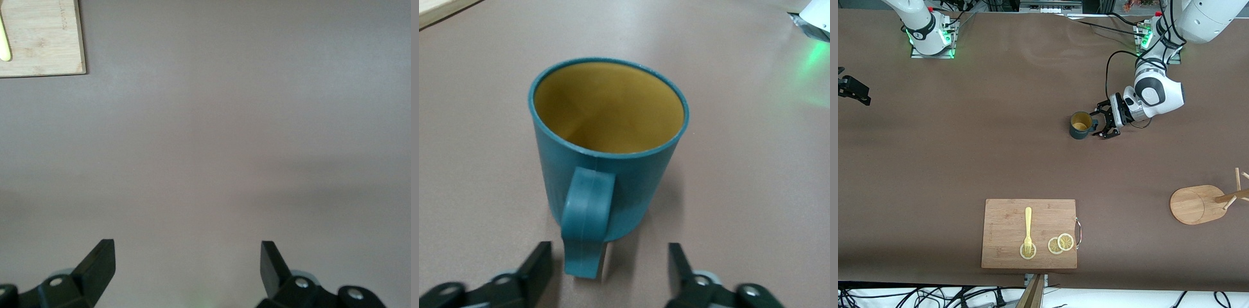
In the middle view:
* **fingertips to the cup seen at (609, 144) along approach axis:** 4.5 centimeters.
